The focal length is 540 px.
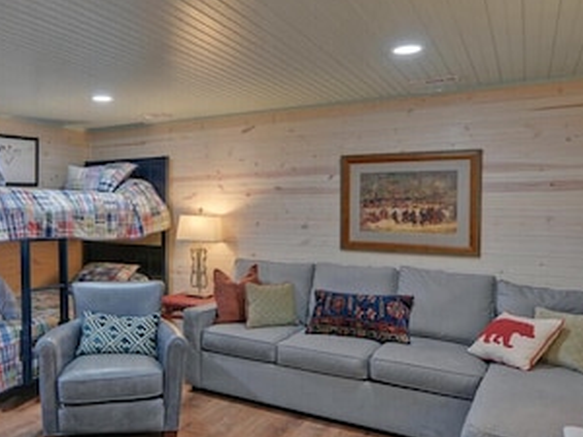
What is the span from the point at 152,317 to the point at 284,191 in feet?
6.13

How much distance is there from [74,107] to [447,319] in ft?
11.1

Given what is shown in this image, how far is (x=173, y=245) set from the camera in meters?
5.37

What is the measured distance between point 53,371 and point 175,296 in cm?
202

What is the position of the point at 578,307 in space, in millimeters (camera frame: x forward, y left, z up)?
(3694, -1696, -556)

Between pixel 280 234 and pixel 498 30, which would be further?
pixel 280 234

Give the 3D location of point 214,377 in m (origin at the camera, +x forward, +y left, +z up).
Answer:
(4.01, 0.60, -1.20)

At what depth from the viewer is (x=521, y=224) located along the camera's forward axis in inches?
166

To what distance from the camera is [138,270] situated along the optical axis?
17.6 feet

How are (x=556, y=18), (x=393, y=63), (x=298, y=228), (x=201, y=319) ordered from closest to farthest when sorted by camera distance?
1. (x=556, y=18)
2. (x=393, y=63)
3. (x=201, y=319)
4. (x=298, y=228)

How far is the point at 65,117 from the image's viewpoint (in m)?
4.90

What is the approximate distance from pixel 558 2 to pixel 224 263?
3.34 metres

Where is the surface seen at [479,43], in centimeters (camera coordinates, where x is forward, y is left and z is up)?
(319, -96, 93)

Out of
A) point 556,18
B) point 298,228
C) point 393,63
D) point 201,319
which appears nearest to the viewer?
point 556,18

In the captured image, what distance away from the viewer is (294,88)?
4027 mm

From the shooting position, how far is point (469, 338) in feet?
12.8

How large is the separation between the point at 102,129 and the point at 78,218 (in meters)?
1.87

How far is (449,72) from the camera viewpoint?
3.81 m

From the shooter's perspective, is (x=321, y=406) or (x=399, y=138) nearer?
(x=321, y=406)

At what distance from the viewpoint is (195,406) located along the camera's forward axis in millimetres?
3800

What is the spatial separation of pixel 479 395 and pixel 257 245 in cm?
255

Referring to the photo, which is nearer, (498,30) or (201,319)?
(498,30)

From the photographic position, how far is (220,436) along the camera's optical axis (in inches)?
131
